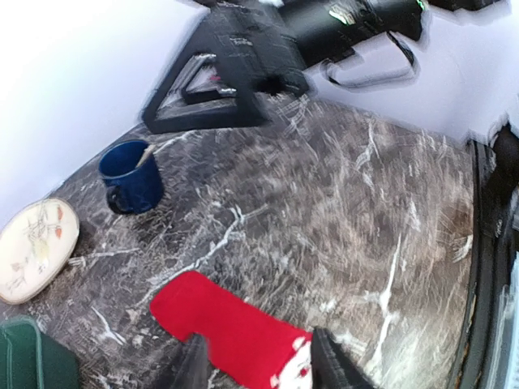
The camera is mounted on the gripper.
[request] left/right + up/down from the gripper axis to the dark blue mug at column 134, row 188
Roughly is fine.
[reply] Left 7 in; down 2 in.
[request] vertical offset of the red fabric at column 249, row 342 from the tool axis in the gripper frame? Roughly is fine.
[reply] Down 6 in.
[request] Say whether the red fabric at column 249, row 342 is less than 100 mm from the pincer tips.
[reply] No.
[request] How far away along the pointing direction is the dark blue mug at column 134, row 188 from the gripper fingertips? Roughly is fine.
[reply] About 11 in.
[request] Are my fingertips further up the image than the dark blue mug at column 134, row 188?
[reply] No.
